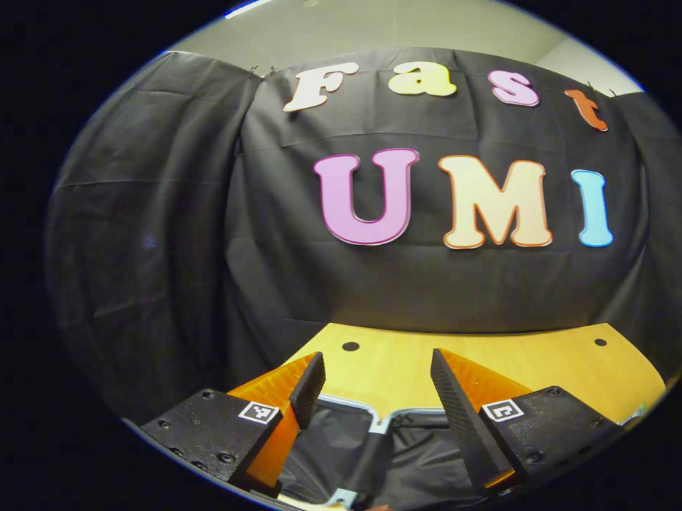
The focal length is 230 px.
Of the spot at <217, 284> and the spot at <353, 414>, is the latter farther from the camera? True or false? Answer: False
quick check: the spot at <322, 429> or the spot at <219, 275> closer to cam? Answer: The spot at <322, 429>
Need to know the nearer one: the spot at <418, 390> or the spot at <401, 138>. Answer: The spot at <418, 390>
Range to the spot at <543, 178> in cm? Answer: Approximately 40.8 cm
